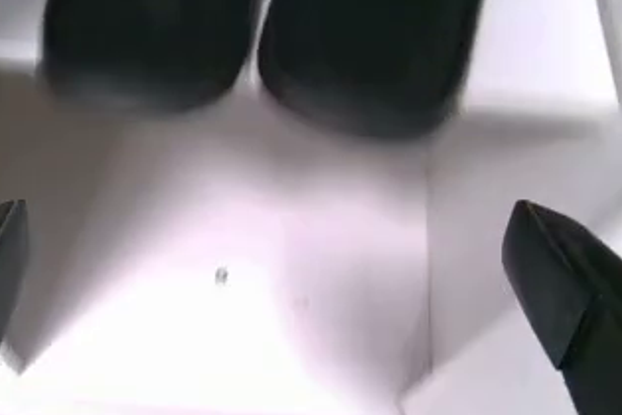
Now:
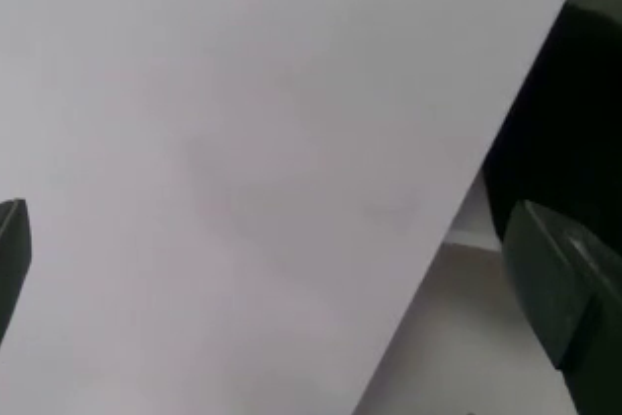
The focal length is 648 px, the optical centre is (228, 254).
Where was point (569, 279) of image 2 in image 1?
on the gripper
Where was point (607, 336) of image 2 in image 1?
on the gripper
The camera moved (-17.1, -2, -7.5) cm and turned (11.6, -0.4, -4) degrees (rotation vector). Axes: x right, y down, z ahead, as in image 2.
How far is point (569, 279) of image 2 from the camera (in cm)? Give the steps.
In image 1: it moves with the camera, so can't triangulate
Estimated depth ≈ 10.3 cm
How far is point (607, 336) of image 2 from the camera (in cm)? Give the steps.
In image 1: it moves with the camera, so can't triangulate
Estimated depth ≈ 9.5 cm
